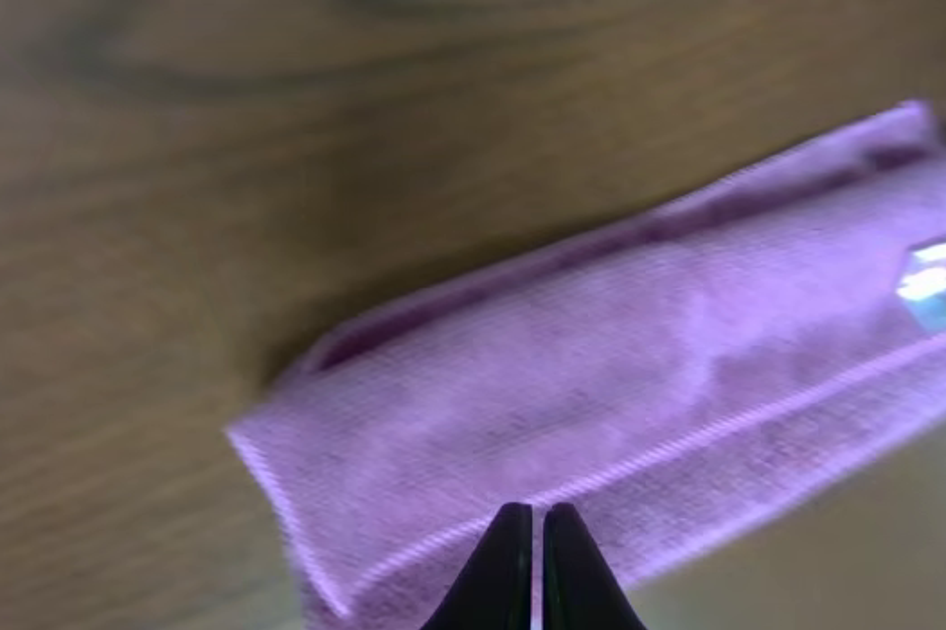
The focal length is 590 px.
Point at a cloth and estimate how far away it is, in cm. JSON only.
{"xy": [664, 371], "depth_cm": 19.5}
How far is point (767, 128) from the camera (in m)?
0.233
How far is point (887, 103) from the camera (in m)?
0.245
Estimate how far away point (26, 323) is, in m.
0.179
